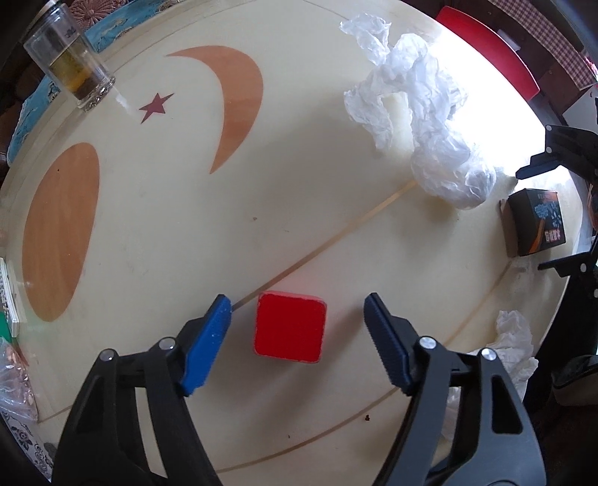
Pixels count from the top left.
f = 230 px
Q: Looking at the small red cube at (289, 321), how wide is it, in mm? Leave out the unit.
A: 28
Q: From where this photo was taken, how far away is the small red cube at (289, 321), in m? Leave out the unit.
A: 0.091
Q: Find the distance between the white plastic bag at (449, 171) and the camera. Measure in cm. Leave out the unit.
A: 10.7
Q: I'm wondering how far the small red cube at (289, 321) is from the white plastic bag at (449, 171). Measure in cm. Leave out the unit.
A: 11.7
